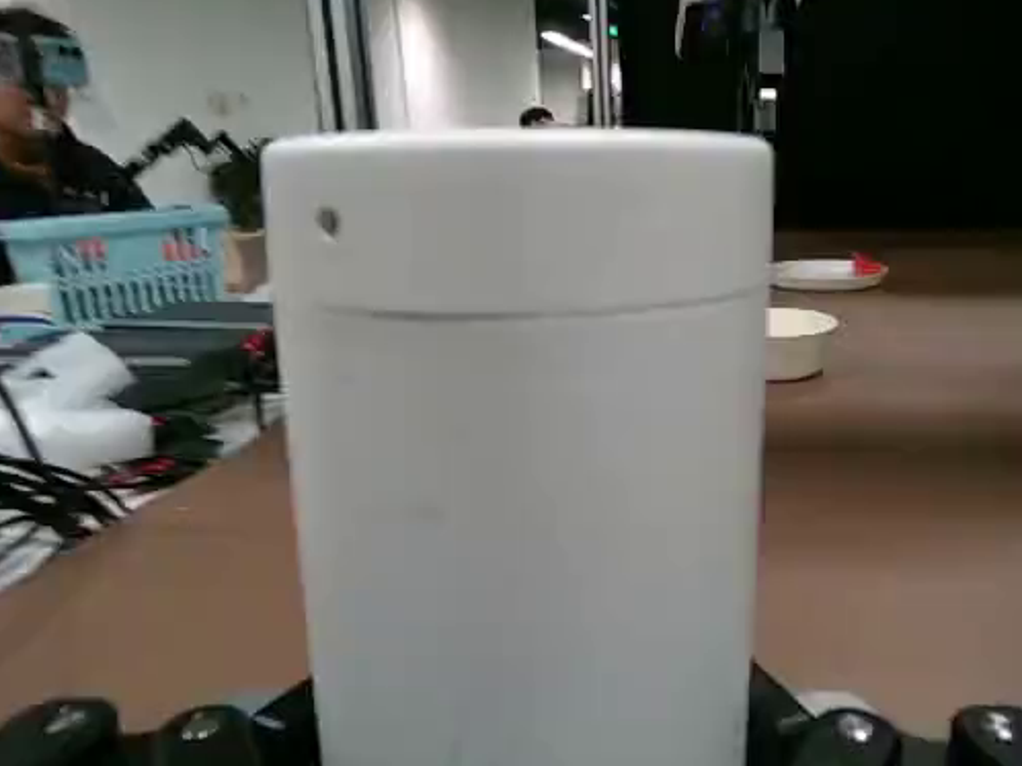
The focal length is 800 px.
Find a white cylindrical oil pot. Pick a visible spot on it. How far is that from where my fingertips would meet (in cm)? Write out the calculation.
Where the fingertips would meet: at (562, 629), depth ~ 15.6 cm
White cylindrical oil pot: at (530, 483), depth ~ 7.5 cm
Ahead = object depth - fingertip depth = 7.5 - 15.6 = -8.1 cm
Right of the fingertips ~ 0.1 cm
Down from the fingertips ~ -4.0 cm
Distance = sqrt(ahead**2 + right**2 + down**2) = sqrt((-8.1)**2 + 0.1**2 + (-4.0)**2) = 9.0 cm
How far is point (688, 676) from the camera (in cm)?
8.8
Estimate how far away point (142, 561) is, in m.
0.460
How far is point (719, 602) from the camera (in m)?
0.089
